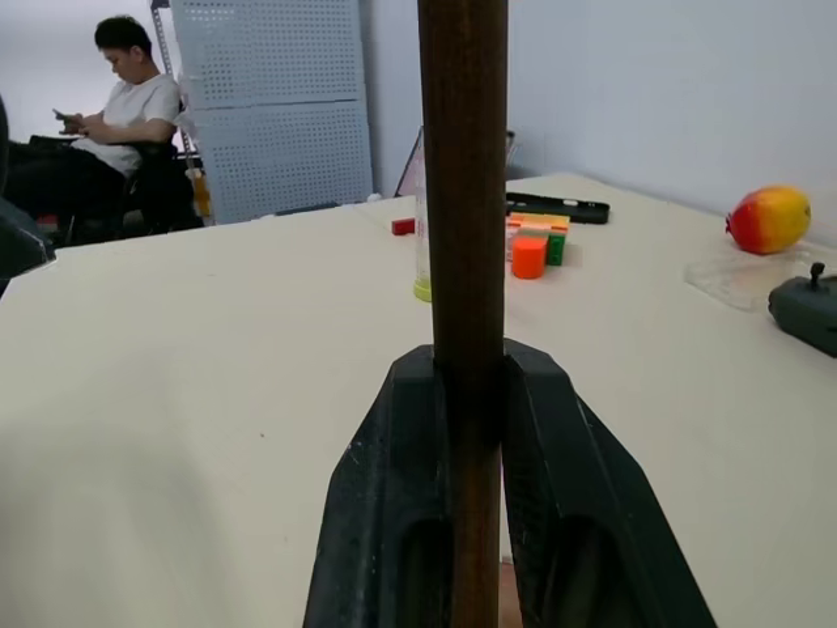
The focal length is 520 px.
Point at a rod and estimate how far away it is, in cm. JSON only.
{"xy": [463, 33], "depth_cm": 6.9}
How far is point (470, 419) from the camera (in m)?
0.09
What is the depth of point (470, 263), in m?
0.08
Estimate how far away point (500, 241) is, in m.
0.08
